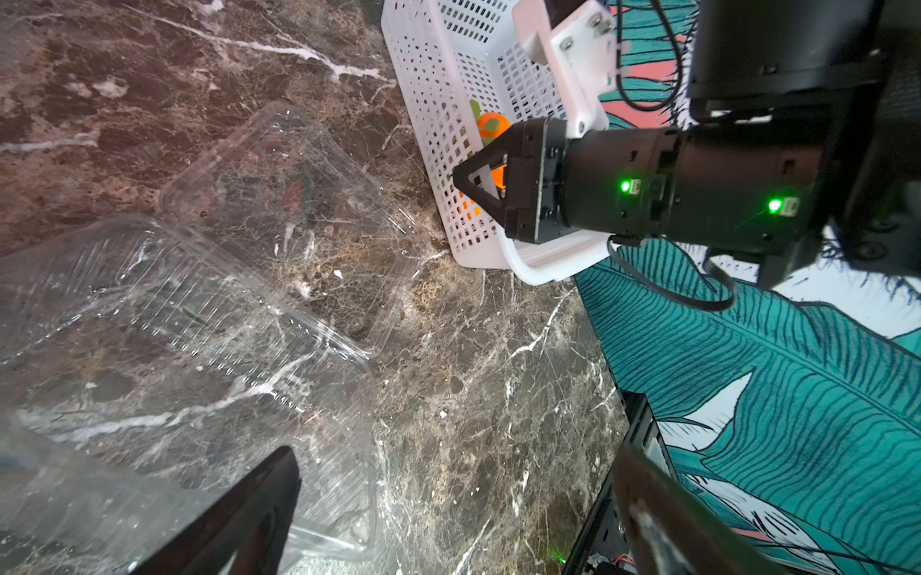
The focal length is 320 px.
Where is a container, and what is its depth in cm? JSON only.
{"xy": [276, 194], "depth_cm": 25.7}
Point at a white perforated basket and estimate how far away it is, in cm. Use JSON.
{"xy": [471, 64], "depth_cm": 45.1}
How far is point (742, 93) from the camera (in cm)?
12.5
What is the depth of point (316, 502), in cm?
22.9
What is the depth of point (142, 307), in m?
0.194
